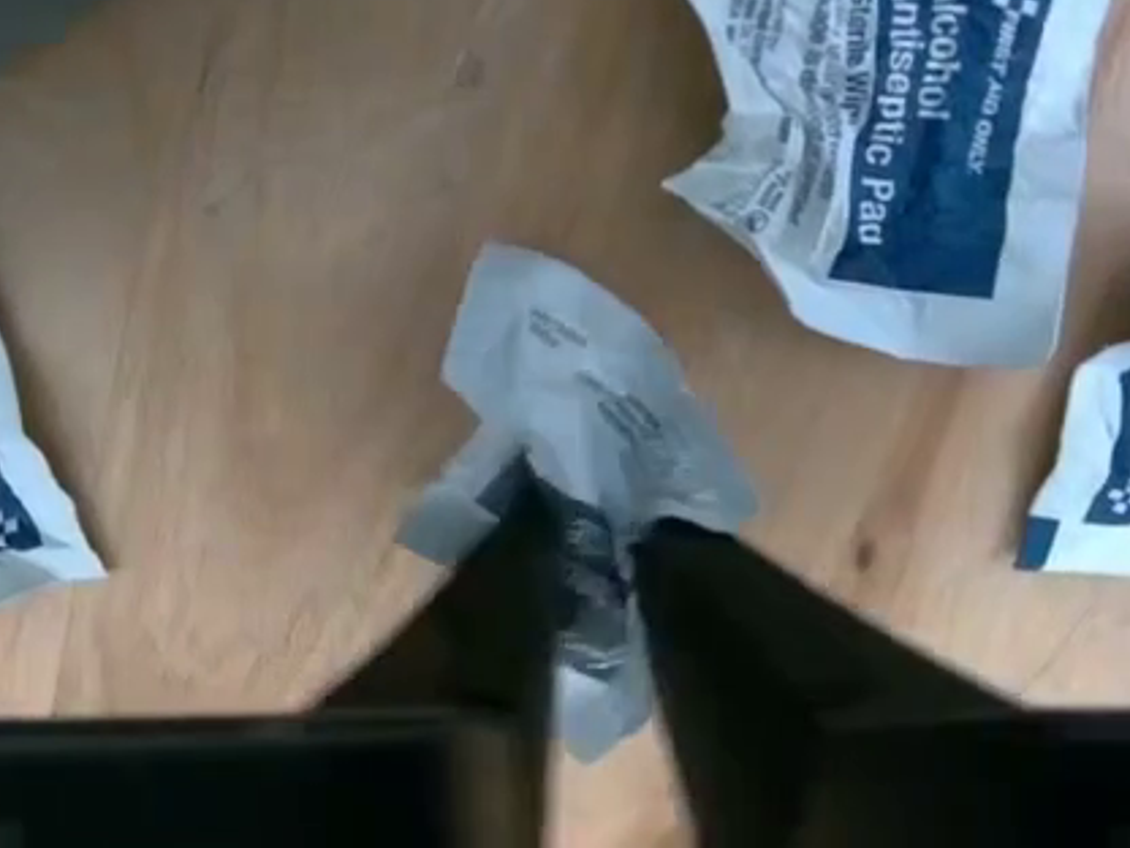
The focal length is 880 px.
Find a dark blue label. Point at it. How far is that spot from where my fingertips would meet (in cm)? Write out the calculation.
Where the fingertips would meet: pixel (588, 521), depth ~ 11.0 cm
Dark blue label: pixel (962, 6), depth ~ 9.0 cm
Forward = object depth - fingertip depth = 9.0 - 11.0 = -2.0 cm
Right of the fingertips ~ 3.7 cm
Down from the fingertips ~ -5.6 cm
Distance = sqrt(forward**2 + right**2 + down**2) = sqrt((-2.0)**2 + 3.7**2 + (-5.6)**2) = 7.0 cm
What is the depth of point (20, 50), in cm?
9.1
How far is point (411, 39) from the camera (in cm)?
9.1
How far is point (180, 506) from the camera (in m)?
0.105
